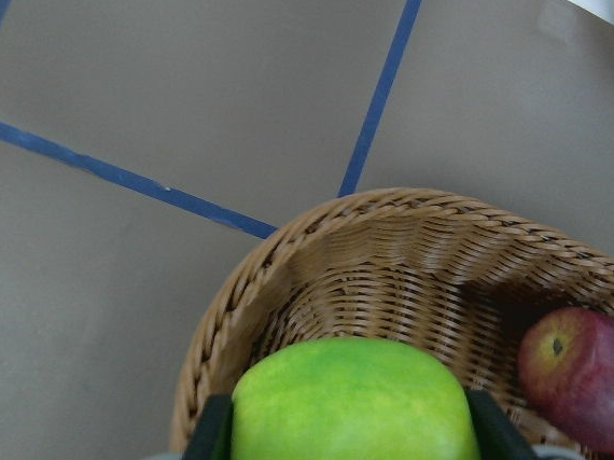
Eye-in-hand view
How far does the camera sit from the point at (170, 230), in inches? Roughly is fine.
12 in.
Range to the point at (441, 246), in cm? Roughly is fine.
30 cm.
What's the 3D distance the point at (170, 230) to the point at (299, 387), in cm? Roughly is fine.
19 cm.
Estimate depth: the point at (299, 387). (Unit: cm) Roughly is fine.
14 cm.
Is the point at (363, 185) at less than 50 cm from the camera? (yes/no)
Yes.
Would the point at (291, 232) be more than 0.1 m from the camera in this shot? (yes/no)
Yes.
